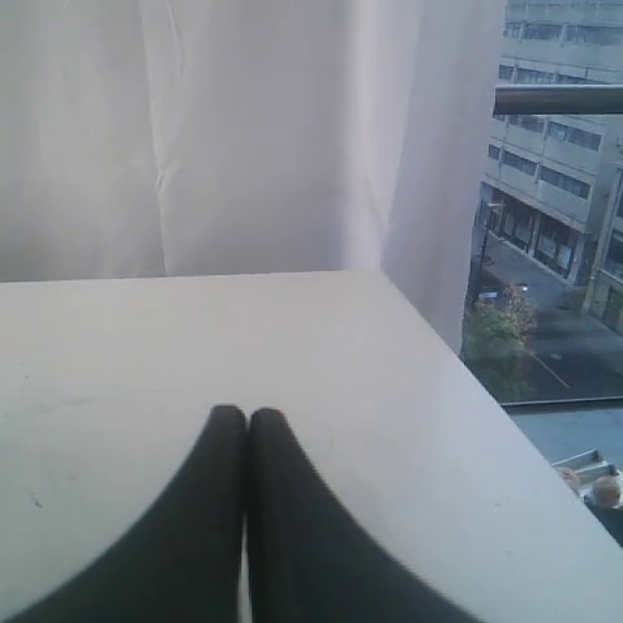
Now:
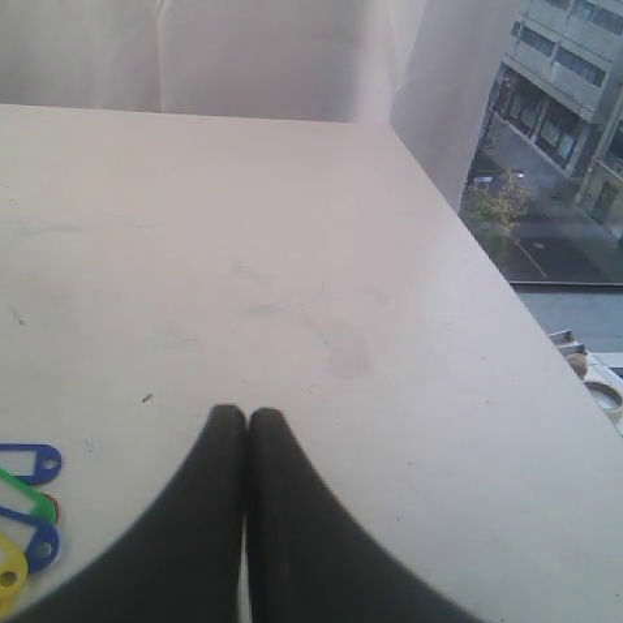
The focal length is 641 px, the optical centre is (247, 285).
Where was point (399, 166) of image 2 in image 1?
[394, 305]
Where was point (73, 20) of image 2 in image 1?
[82, 201]
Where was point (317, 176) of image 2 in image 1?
[316, 323]
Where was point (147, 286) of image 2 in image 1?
[158, 453]
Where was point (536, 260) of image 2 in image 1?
[554, 372]
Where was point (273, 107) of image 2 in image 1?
[270, 258]
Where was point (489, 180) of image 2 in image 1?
[494, 295]
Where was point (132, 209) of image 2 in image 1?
[141, 374]
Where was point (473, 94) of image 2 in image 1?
[457, 229]
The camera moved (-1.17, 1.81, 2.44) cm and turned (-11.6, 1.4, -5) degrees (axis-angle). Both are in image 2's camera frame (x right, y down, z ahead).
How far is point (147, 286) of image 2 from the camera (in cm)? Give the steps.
Match in image 1: (158, 453)
Lens distortion: small
With the camera's turn undone = (158, 453) rotated by (11.6, -1.4, 5) degrees = (137, 311)
Shift in y = 311 - 286 = 25 px
Pixels from centre = 311 - 285 = 26 px
Depth = (focal length * move down - pixels from centre * move ahead) / shift = (641 * 1.81 - 26 * 2.44) / 25 = (1160.21 - 63.44) / 25 = 1096.77 / 25 = 43.9 cm
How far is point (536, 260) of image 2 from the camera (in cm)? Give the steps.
Match in image 1: (554, 372)
Lens distortion: small
With the camera's turn undone = (554, 372) rotated by (11.6, -1.4, 5) degrees = (529, 267)
Shift in x = 529 - 536 = -7 px, too small to triangulate
Estimated depth ~ 192.6 cm
